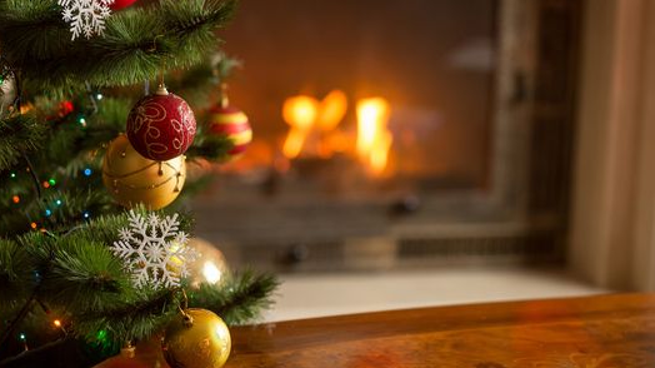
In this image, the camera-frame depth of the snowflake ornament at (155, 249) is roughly 139 cm.
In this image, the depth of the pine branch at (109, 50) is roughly 136 cm.
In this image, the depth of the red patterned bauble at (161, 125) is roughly 139 cm.
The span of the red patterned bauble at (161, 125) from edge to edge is 6 cm.
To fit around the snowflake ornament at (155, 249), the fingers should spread 7 cm.
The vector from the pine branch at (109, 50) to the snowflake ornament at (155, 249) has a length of 19 cm.
